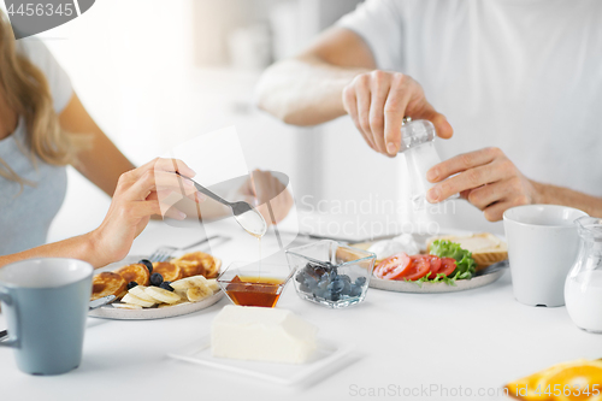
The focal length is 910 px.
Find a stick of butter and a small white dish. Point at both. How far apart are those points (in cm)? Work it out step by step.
Stick of butter: pixel (261, 335), depth: about 88.8 cm
Small white dish: pixel (266, 370), depth: about 87.5 cm
Offset across the image: about 3.2 cm
Depth offset = 88.8 - 87.5 = 1.3 cm
Straight-line distance = sqrt(offset across the image^2 + depth offset^2) = sqrt(3.2^2 + 1.3^2) = 3.5 cm
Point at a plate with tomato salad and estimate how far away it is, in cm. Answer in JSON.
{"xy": [431, 271], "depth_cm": 109.7}
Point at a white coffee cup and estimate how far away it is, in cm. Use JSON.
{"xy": [541, 251], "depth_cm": 102.8}
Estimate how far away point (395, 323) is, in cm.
99.9
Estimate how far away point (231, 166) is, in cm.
102.6
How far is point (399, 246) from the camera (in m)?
1.173
